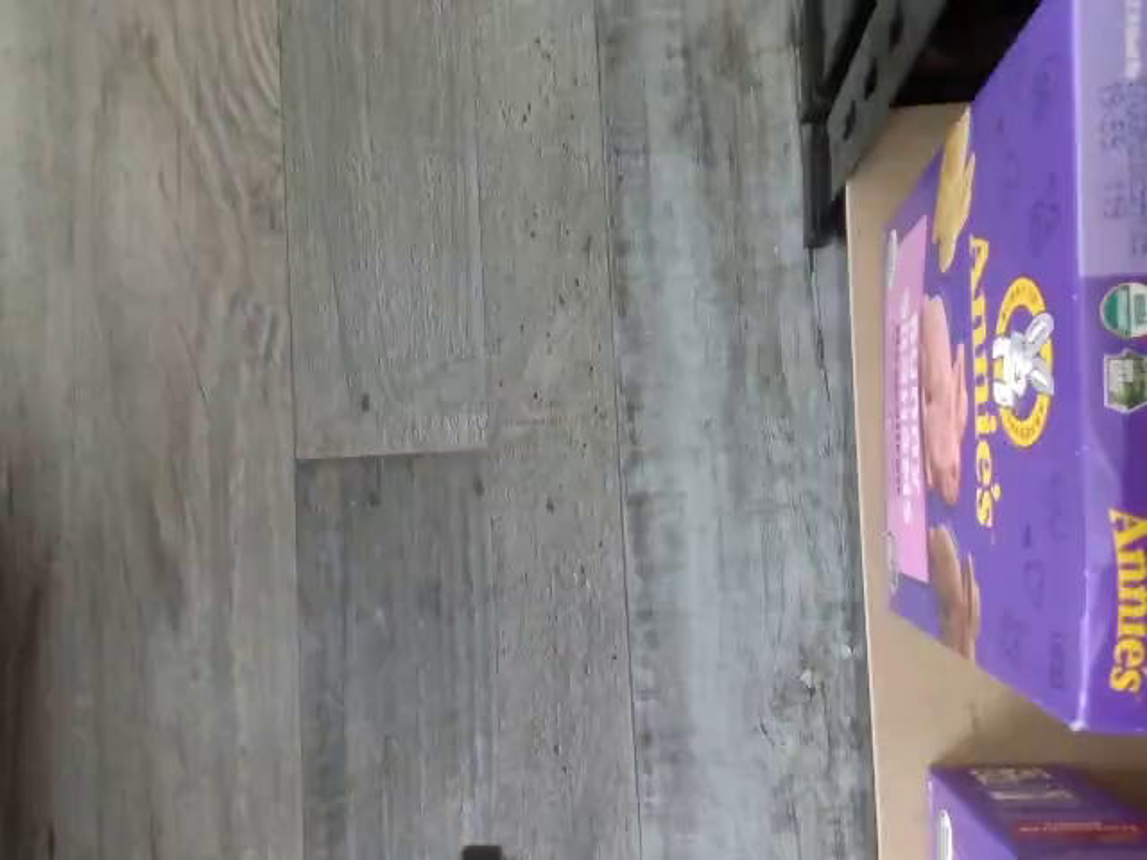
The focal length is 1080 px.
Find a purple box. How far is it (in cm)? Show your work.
Location: (1017, 240)
Opposite edges: (1015, 45), (1015, 688)
Apparent span = 688 - 45 = 643 px
Actual span ≈ 13.3 cm
Distance = focal length × actual span / apparent span = 1080 × 13.3 / 643 = 22.3 cm
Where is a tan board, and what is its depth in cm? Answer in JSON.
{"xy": [938, 708], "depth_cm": 38.2}
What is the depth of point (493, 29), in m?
0.480
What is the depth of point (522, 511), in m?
0.465
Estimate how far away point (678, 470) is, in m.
0.463
